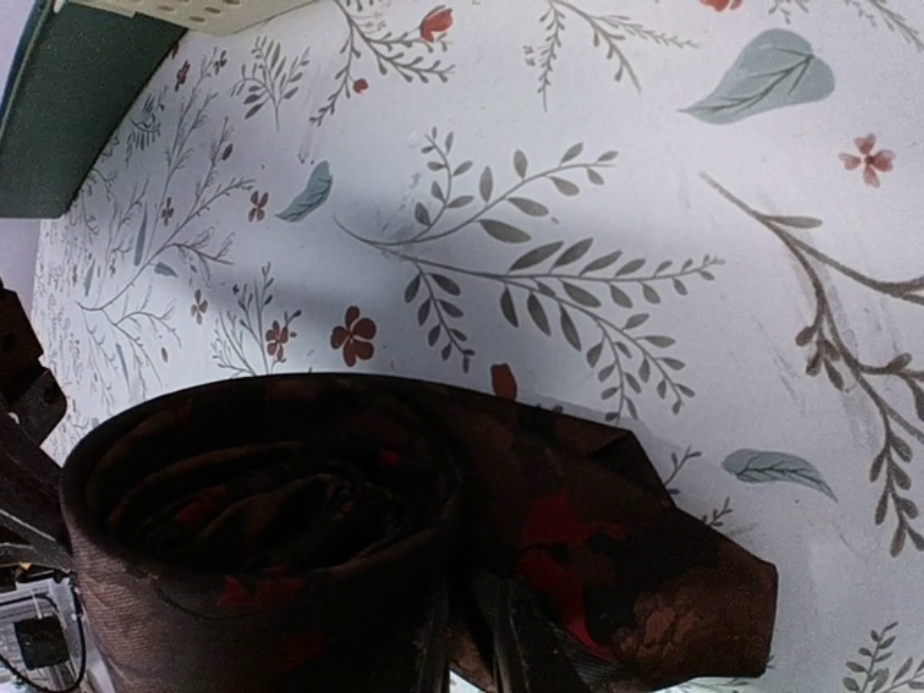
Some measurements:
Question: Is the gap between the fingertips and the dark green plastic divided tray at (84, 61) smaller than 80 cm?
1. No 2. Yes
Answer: 2

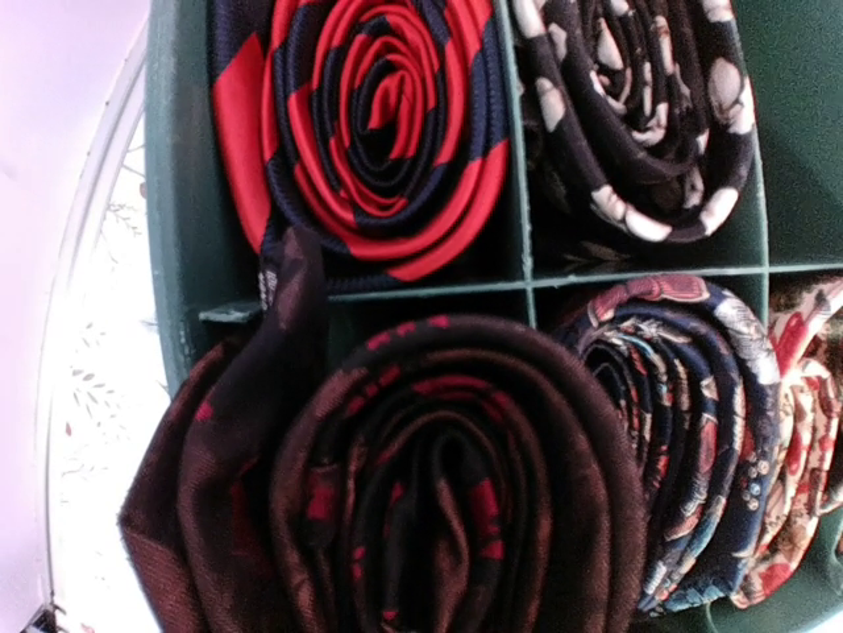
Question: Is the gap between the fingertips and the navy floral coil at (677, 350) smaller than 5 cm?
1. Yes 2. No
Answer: 2

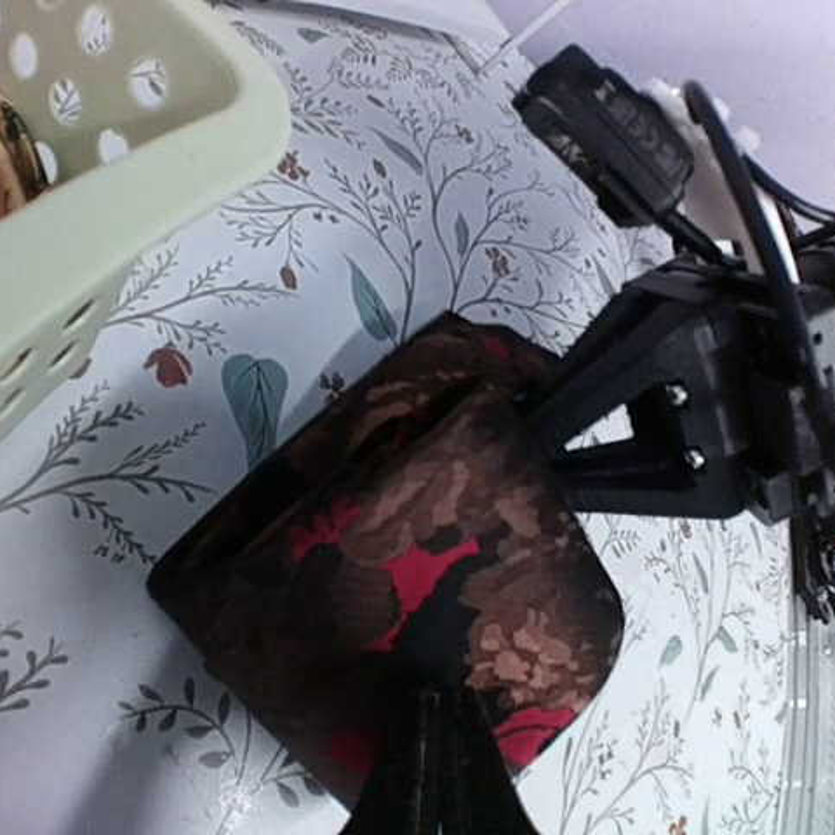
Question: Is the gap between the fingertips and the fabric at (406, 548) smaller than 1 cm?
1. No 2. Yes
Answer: 1

